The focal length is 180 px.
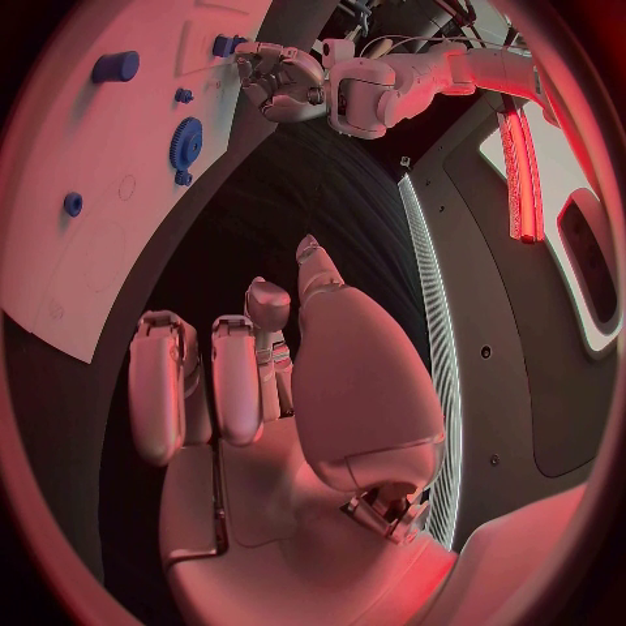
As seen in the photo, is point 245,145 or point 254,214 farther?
point 254,214

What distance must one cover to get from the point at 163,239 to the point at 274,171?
89.3 centimetres

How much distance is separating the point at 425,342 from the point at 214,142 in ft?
5.33

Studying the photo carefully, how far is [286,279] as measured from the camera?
75.6cm

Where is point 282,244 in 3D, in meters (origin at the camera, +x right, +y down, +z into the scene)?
(-0.119, -0.256, 0.793)

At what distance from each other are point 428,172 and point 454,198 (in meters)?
0.78

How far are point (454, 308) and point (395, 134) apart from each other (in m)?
2.38

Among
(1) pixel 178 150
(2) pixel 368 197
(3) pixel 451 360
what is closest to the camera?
(1) pixel 178 150

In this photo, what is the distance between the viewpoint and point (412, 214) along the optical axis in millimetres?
1986

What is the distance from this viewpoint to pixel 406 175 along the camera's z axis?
7.939 feet

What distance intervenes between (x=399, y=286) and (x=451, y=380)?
0.72 m

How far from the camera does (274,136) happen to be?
1042 mm

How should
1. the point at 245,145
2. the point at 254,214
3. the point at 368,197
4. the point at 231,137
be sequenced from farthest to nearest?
the point at 368,197
the point at 254,214
the point at 245,145
the point at 231,137

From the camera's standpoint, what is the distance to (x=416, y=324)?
127.2cm

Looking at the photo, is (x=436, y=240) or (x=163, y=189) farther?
(x=436, y=240)

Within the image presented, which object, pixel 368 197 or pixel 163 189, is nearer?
pixel 163 189

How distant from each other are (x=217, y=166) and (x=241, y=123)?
10.1 cm

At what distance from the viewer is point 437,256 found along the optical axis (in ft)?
4.97

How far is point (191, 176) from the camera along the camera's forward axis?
0.640 feet

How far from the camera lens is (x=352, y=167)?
158.4 cm

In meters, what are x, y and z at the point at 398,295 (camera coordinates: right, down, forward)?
(0.683, -0.107, 1.225)

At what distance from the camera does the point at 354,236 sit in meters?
1.13

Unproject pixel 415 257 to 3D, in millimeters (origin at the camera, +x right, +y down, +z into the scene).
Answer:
(1189, -493, 1702)
